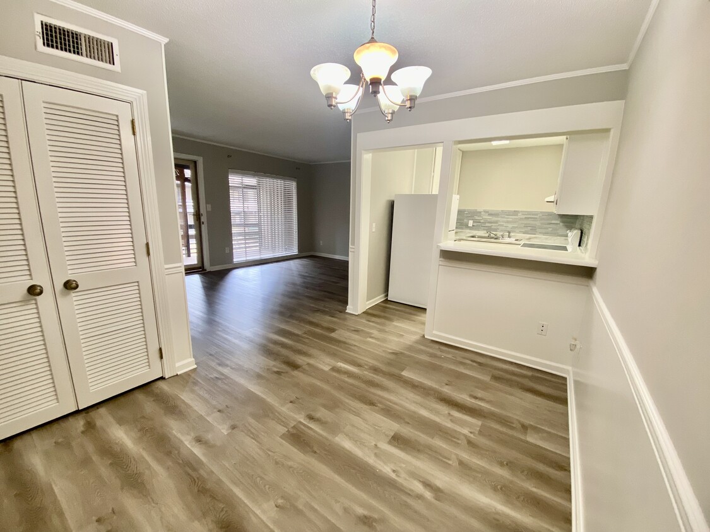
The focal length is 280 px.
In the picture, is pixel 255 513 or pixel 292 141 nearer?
pixel 255 513

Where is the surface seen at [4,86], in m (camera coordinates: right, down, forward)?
(-1.77, -0.91, 1.41)

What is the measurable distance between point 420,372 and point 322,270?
4018 mm

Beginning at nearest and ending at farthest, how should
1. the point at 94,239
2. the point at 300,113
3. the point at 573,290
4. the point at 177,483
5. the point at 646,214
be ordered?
the point at 646,214 → the point at 177,483 → the point at 94,239 → the point at 573,290 → the point at 300,113

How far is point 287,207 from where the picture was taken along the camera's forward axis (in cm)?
727

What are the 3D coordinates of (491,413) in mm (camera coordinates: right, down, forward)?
(944, 1016, 1928)

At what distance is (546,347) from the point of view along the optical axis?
2.44 meters

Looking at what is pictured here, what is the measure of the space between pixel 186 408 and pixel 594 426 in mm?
2339

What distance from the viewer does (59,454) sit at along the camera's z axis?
5.04ft

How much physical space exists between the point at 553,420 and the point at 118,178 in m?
3.29

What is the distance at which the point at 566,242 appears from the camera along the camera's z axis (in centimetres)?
358

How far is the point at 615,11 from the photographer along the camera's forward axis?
4.88 ft

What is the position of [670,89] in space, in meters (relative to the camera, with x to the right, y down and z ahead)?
(1.19, -0.66, 1.05)

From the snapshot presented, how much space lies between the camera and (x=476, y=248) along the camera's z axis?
2.61 metres

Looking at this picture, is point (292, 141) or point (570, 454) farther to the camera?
point (292, 141)

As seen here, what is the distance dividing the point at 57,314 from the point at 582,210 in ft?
12.4

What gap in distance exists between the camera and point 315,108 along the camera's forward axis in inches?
124

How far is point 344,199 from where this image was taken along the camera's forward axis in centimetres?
718

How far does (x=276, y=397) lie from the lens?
80.7 inches

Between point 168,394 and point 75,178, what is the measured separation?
5.06ft

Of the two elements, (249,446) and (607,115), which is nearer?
(249,446)

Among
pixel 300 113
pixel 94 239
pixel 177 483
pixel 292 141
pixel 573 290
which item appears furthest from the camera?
pixel 292 141

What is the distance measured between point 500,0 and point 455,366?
2.50m
